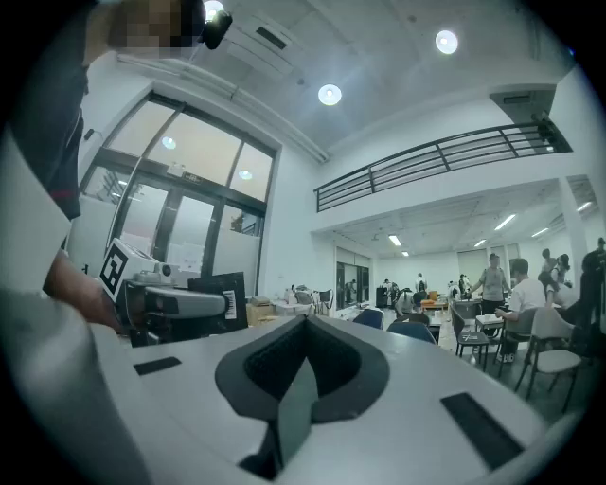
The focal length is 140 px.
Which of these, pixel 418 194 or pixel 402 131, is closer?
pixel 418 194

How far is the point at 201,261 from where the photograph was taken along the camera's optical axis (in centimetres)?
233.3

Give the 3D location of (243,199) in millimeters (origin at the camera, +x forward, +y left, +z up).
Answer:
(3067, 1411, 989)

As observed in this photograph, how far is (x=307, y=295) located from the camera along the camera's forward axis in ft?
8.894

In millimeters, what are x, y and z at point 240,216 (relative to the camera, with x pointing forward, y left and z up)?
(3024, 1441, 583)

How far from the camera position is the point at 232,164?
300.8cm

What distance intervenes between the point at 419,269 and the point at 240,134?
8.923 metres

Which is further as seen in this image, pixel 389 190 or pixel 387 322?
pixel 387 322

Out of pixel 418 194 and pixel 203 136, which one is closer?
pixel 418 194

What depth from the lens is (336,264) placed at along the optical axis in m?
4.816

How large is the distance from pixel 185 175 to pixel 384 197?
4.135 m

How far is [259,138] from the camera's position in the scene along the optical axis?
140.52 inches

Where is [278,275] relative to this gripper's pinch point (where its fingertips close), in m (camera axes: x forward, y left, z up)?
(2.992, 0.578, -0.675)

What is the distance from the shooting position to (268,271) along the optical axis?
2.931m

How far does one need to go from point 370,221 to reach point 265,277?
9.727 ft

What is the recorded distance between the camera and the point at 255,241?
10.427 ft

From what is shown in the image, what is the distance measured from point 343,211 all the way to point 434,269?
19.353 ft

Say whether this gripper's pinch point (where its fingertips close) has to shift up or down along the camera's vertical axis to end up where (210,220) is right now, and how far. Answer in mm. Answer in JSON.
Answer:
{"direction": "up", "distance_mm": 499}

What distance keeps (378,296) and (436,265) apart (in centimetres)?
329.3

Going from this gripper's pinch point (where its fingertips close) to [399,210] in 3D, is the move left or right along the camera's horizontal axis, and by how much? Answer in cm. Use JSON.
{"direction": "right", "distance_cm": 188.7}

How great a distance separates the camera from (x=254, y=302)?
7.965 ft

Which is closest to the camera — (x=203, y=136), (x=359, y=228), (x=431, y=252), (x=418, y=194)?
(x=418, y=194)

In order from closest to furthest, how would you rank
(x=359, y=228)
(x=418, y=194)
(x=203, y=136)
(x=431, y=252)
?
(x=418, y=194) → (x=203, y=136) → (x=359, y=228) → (x=431, y=252)

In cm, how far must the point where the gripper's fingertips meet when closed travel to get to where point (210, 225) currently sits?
308.2

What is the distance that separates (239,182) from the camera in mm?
3089

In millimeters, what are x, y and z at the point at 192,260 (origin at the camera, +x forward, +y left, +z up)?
(2232, 2074, -325)

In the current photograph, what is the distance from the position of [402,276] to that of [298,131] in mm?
7680
